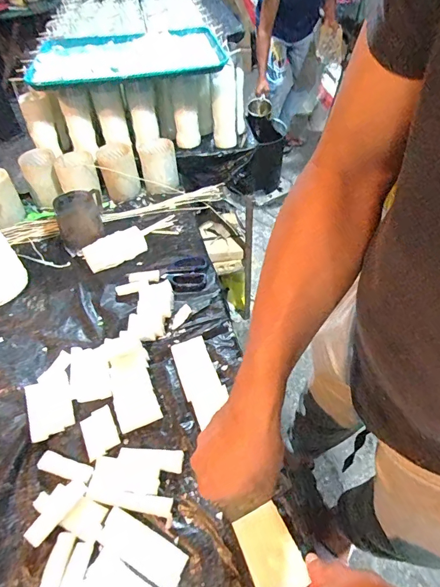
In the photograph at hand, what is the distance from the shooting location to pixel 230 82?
36.65 inches

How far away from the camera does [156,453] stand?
55.9 centimetres

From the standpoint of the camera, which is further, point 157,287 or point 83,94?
point 83,94

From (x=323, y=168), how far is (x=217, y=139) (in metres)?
0.78

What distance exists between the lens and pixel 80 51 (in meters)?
0.98

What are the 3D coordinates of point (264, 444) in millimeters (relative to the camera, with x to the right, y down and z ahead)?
(40, 134, 346)

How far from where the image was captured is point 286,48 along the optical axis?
6.759 ft

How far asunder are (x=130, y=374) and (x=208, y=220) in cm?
86.4

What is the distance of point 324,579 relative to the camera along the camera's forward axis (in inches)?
15.48

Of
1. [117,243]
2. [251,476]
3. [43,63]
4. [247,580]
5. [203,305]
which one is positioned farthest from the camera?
[43,63]

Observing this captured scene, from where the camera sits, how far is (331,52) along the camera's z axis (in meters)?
1.95

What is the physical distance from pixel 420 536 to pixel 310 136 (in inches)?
102.84

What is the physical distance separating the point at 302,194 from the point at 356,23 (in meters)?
2.53

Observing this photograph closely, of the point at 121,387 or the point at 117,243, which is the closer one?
the point at 121,387

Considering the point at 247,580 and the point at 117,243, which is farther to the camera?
the point at 117,243

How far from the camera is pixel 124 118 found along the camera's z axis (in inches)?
38.91

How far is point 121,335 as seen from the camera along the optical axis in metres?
0.69

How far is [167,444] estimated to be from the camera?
570 mm

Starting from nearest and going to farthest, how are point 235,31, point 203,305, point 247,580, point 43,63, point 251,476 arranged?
point 251,476
point 247,580
point 203,305
point 43,63
point 235,31

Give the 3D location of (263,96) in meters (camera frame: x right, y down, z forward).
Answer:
(0.223, -1.018, 1.905)

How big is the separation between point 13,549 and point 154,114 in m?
0.91

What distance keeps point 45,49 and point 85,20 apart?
1.983 feet

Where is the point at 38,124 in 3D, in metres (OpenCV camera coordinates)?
(-0.451, -0.420, 0.932)
